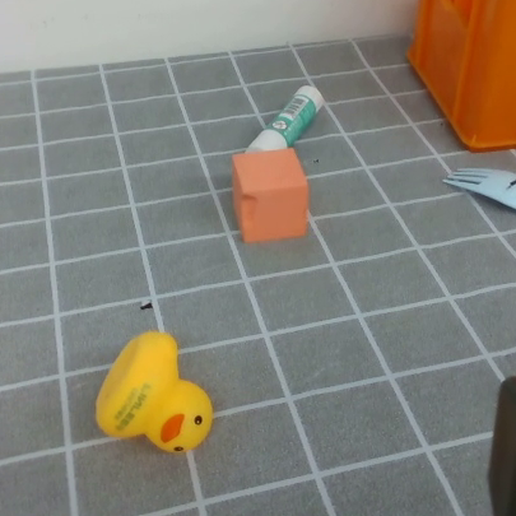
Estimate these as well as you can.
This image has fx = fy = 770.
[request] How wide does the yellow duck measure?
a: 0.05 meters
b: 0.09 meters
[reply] a
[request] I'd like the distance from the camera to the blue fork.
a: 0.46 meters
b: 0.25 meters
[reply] a
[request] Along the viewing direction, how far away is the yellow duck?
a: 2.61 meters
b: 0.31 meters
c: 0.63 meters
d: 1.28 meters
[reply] b
